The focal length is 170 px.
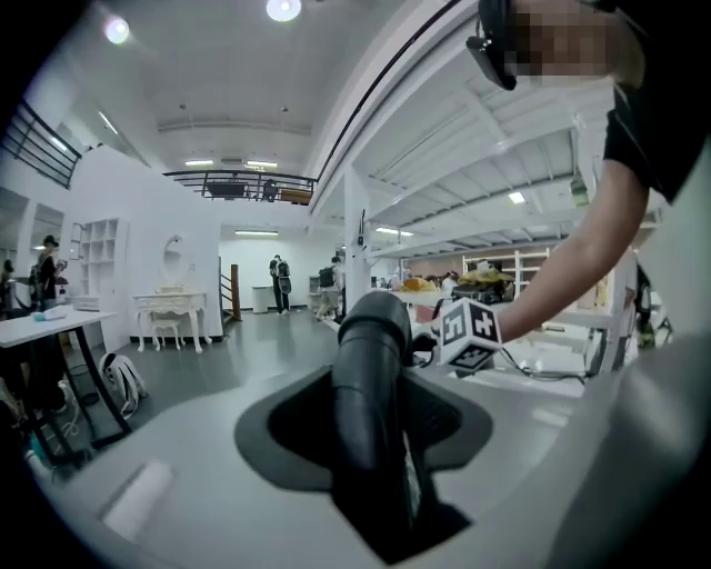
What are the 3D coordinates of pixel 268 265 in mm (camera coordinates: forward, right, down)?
(4658, -2772, -561)

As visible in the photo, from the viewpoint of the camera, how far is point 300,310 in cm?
483.3

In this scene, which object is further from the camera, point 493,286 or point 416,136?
point 416,136

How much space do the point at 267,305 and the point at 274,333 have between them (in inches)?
86.35

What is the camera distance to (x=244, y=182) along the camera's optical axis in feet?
11.58

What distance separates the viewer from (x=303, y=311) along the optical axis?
4.72 metres

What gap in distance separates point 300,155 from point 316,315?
6155 mm

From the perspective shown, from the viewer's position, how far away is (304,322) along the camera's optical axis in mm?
3427

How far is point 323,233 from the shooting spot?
5594 millimetres

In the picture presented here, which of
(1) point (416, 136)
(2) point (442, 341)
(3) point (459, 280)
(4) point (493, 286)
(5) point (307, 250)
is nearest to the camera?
(2) point (442, 341)

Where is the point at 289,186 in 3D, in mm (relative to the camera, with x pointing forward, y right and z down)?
(4397, -2132, -2924)

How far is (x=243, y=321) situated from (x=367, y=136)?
405.9cm

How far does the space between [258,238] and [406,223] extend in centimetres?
444.3

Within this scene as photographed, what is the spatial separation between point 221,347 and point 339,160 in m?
3.17

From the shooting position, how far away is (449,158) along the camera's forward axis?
77.79 inches

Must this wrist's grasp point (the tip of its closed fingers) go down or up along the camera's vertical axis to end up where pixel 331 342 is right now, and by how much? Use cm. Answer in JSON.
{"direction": "down", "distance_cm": 79.2}

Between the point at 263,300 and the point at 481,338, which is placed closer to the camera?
the point at 481,338

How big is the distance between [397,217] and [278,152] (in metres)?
6.53

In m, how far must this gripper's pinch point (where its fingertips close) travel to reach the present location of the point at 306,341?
2.50

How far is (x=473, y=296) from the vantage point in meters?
0.78

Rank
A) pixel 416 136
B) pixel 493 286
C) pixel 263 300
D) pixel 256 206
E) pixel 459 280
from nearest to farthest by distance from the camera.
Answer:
pixel 493 286 → pixel 459 280 → pixel 416 136 → pixel 256 206 → pixel 263 300

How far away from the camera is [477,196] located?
1176 mm

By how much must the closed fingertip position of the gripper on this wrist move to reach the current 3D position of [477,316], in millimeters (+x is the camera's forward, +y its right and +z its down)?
(91, 151, -9)

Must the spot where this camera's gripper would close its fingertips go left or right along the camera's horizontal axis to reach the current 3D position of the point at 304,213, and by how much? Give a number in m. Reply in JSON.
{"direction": "left", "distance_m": 1.520}

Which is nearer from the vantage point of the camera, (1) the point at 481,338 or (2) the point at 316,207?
(1) the point at 481,338

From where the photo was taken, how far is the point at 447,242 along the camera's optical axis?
107.6cm

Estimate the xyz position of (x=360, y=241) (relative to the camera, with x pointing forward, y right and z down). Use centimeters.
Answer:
(191.6, -0.2, -48.8)
